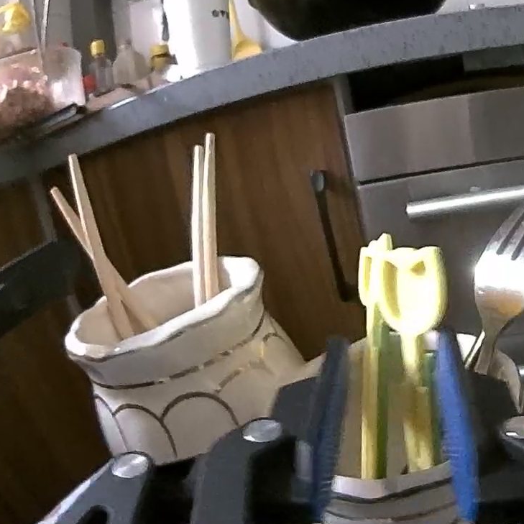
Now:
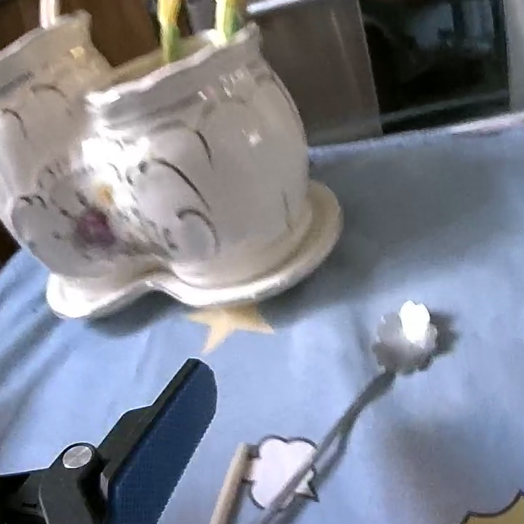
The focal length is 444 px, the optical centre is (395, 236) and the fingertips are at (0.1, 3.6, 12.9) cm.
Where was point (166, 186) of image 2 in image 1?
out of view
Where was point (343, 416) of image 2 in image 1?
out of view
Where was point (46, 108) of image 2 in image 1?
[203, 423]
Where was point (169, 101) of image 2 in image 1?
[400, 513]
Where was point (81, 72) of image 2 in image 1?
[256, 375]
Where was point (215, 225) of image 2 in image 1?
out of view
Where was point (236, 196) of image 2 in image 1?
out of view
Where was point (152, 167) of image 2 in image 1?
out of view
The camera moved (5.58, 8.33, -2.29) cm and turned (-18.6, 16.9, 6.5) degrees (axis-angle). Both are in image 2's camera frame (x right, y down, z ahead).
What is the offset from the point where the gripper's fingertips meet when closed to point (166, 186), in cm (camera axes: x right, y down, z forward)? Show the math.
Same point in image 1: out of view, so can't triangulate
Estimated depth: about 14.4 cm
Right of the camera: about -8.2 cm
Down from the camera: about -1.8 cm
Offset = (right, down, depth) - fingertips = (-8.2, -1.8, 14.4) - (0.1, 3.6, 12.9) = (-8.3, -5.4, 1.5) cm
Between the fingers? no
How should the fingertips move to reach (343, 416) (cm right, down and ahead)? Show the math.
Same point in image 1: out of view, so can't triangulate
Estimated depth: about 15.0 cm
Right of the camera: about -1.8 cm
Down from the camera: about 6.5 cm
Offset = (right, down, depth) - fingertips = (-1.8, 6.5, 15.0) - (0.1, 3.6, 12.9) = (-1.9, 2.9, 2.1) cm
Between the fingers? no
